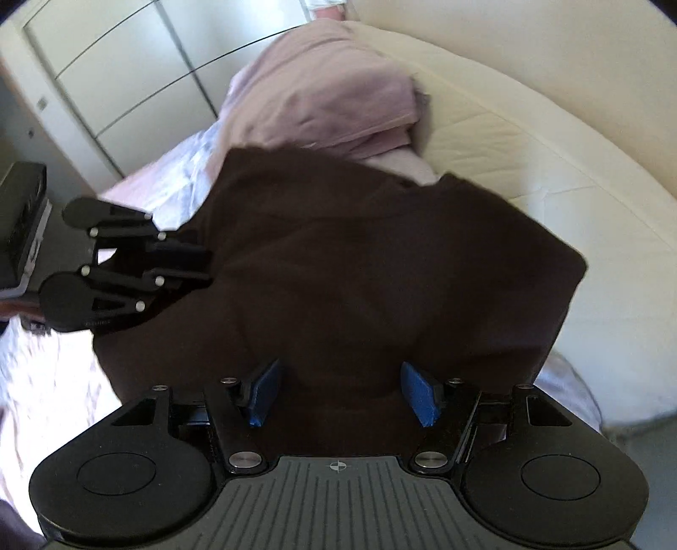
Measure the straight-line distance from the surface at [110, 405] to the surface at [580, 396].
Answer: Around 94.2 centimeters.
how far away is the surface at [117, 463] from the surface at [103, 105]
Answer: Around 248.2 centimeters.
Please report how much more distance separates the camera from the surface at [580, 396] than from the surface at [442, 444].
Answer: Around 20.5 centimeters.
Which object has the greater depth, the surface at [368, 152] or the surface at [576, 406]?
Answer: The surface at [368, 152].
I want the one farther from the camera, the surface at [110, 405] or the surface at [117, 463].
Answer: The surface at [110, 405].
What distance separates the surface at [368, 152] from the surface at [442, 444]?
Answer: Around 51.0 centimeters.
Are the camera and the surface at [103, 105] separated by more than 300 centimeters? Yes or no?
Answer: No.
